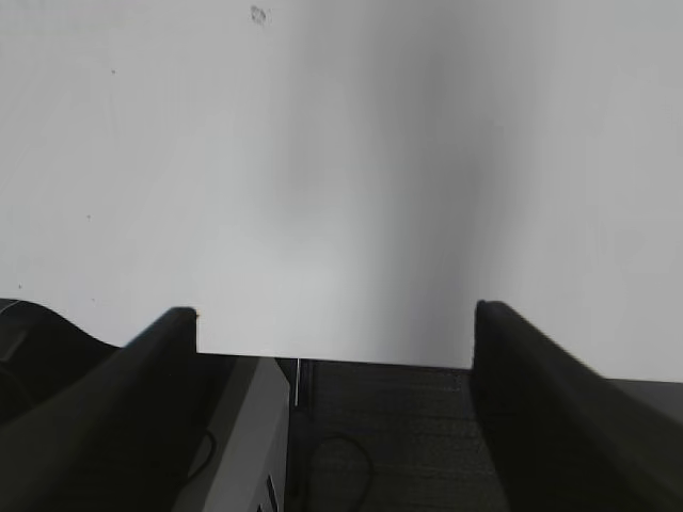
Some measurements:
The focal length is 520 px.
How far away from the viewer does point x=223, y=42 sit? A rough figure will do. Answer in a sentence.
Point x=223, y=42 sits 26 centimetres from the camera.
camera to point x=644, y=456 distance pls
A rough figure will do. Answer in a sentence.
The camera sees point x=644, y=456 at a depth of 7 centimetres.
Could you tell me how far apart point x=223, y=42 and point x=644, y=456 really are? A rough figure will do. Answer in a sentence.
The direct distance between point x=223, y=42 and point x=644, y=456 works out to 25 centimetres.
what is distance of point x=205, y=101 to the camera
A rough figure will do. Answer in a sentence.
The depth of point x=205, y=101 is 27 centimetres.
How far off is point x=91, y=108 from point x=205, y=101? A rough figure will do. Answer in a sentence.
The distance of point x=205, y=101 from point x=91, y=108 is about 6 centimetres.
At what distance from the camera does point x=584, y=314 appear? A rough figure will do. Answer in a sentence.
From the lens, point x=584, y=314 is about 28 centimetres away.
What's the depth of point x=91, y=108 in this frame? A rough figure will do. Answer in a sentence.
The depth of point x=91, y=108 is 27 centimetres.
Range to point x=64, y=112? A rough figure will do. Answer in a sentence.
The camera sees point x=64, y=112 at a depth of 27 centimetres.
